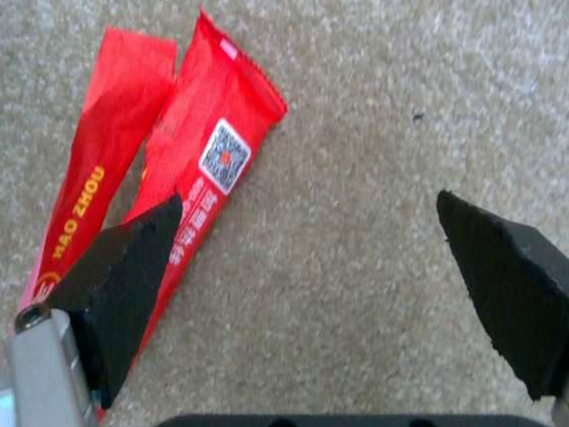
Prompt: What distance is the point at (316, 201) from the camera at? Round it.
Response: 16 cm

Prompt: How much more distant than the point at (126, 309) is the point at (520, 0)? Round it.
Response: 8 cm

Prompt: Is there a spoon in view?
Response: No, there is no spoon.

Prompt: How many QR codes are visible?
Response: One QR code.

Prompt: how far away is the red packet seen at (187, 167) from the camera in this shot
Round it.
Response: 14 cm

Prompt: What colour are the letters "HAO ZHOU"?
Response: The letters are yellow.

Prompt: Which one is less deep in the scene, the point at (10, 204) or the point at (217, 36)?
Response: the point at (217, 36)

